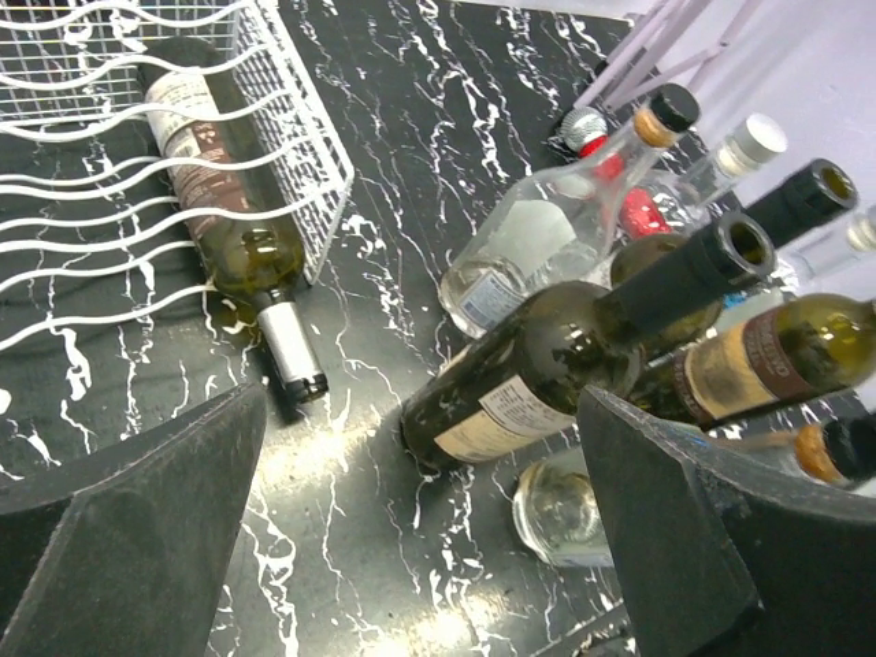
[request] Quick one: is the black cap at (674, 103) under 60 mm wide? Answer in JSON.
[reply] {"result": true}
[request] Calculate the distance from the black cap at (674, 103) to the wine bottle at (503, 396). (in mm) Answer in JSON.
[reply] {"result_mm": 188}
